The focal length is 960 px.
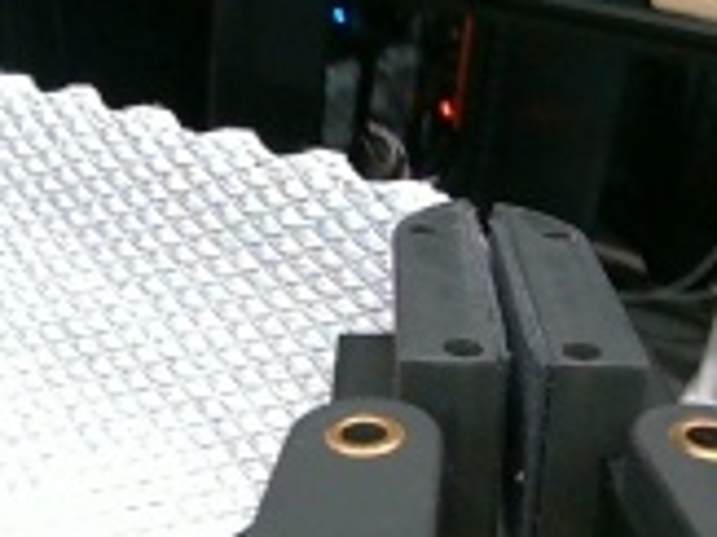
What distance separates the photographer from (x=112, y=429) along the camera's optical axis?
163 millimetres

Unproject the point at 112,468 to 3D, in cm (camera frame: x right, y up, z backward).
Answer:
(-4.0, -3.3, -15.9)

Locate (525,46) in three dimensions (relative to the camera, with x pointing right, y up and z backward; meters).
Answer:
(0.318, 0.421, -1.791)

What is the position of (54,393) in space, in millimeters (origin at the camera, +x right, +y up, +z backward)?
(-52, -22, -169)

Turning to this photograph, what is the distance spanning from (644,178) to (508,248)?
1.900 meters

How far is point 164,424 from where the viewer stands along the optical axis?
15.8 centimetres

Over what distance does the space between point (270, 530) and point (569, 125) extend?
1565 mm

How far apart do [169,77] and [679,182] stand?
101.0cm

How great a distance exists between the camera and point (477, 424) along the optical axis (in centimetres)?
7.9

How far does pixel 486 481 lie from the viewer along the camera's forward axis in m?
0.079

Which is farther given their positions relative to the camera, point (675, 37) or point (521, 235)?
point (675, 37)

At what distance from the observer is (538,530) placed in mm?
78

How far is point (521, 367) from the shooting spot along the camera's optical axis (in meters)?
0.081

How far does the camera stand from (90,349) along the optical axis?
0.554 ft

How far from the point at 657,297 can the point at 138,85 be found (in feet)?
3.510

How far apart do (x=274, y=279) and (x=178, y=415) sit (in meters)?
0.027

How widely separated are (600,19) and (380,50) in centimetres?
96.8

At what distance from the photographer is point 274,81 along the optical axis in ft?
4.925

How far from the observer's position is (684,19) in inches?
35.97
